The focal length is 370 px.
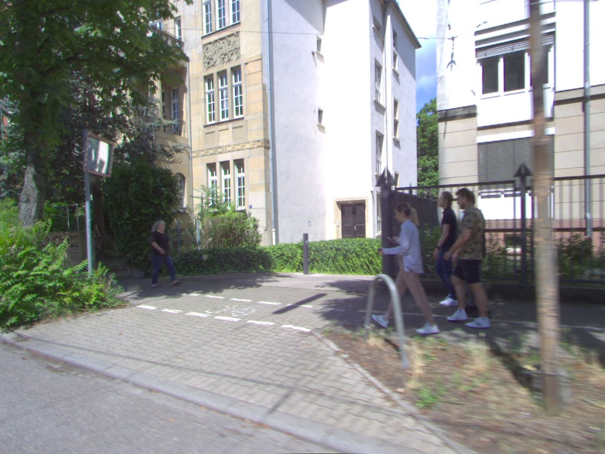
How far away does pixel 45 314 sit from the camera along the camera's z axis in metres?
6.68

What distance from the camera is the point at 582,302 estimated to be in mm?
5690

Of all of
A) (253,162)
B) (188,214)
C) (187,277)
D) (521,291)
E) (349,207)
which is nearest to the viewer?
(521,291)

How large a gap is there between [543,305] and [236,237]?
12419 millimetres

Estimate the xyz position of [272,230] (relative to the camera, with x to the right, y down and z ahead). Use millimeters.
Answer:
(-1341, 180, 16621)

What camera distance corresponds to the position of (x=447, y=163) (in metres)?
12.4

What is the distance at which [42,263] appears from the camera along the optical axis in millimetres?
6838

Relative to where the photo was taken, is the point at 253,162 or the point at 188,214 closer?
the point at 253,162

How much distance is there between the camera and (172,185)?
11145 mm

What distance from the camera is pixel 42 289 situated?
6.94m

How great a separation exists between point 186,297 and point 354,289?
3593 mm

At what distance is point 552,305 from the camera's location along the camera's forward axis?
19.2ft

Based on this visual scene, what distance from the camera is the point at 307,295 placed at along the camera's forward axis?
7.74m

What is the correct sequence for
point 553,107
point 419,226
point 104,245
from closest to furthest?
point 553,107, point 419,226, point 104,245

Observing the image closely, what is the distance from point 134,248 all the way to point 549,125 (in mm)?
10750

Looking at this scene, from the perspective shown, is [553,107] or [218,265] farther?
[218,265]

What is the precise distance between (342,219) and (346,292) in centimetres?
1370

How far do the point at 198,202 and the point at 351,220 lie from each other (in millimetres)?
9728

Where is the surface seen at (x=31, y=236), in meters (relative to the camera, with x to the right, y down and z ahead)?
(-5.06, 0.17, 7.20)

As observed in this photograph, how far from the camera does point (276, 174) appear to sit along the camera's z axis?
55.9 ft

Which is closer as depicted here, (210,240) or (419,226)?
(419,226)

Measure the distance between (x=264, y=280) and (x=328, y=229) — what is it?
37.9 feet

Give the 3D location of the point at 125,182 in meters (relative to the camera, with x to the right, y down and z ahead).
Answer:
(-4.93, -1.18, 10.63)
